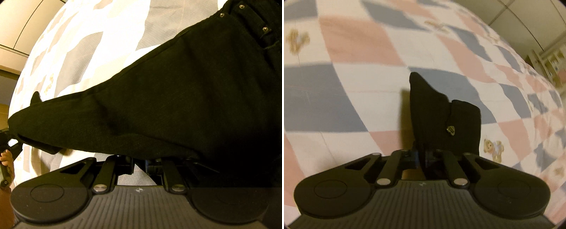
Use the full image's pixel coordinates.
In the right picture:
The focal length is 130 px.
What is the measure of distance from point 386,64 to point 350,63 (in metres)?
0.061

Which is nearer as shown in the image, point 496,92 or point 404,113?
point 404,113

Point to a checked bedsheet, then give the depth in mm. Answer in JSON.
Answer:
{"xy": [357, 52], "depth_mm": 187}

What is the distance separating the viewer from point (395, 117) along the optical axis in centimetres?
17.9

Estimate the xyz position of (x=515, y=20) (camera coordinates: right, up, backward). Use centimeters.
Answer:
(112.7, 113.6, -98.9)

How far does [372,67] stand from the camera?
190 mm

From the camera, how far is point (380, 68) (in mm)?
195

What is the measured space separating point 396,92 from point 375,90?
0.032 m

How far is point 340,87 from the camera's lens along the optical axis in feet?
0.522

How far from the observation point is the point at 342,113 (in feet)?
0.495

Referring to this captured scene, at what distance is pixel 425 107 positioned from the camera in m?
0.169

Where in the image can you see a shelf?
(548, 64)

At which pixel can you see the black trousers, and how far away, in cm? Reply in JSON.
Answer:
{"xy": [435, 116], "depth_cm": 17.0}

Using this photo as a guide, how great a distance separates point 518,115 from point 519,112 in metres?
0.022

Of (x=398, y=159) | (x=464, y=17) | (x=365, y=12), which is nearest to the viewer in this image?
(x=398, y=159)

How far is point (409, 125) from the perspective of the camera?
18.2 cm

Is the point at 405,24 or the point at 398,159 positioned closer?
the point at 398,159

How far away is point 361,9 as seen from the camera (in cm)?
21.0

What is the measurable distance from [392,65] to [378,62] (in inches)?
1.04

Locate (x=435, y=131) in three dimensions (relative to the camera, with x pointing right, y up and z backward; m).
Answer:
(0.015, -0.023, -0.163)
